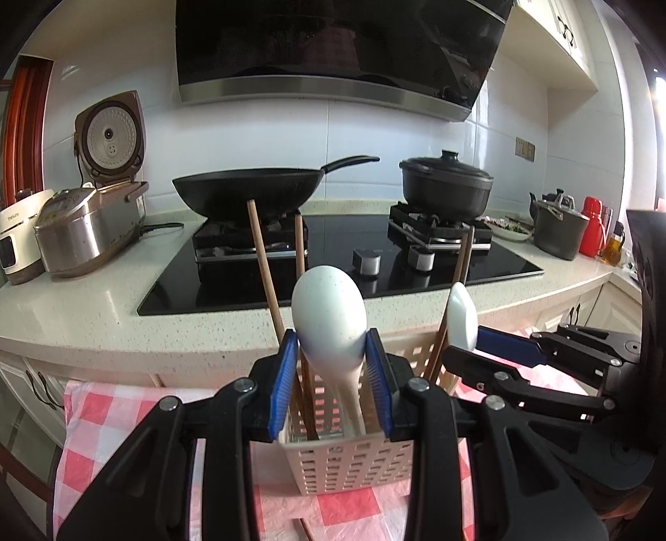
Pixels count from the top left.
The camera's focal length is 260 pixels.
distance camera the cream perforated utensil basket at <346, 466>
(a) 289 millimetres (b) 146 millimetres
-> (b) 146 millimetres
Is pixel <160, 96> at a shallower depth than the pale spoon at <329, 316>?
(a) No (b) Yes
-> (a) No
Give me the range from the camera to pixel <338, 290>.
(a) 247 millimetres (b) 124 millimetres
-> (b) 124 millimetres
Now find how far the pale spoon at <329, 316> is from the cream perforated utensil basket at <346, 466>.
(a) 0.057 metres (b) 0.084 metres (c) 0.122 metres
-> (c) 0.122 metres
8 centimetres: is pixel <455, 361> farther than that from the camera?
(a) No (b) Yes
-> (b) Yes
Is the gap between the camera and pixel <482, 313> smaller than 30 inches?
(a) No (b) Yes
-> (b) Yes
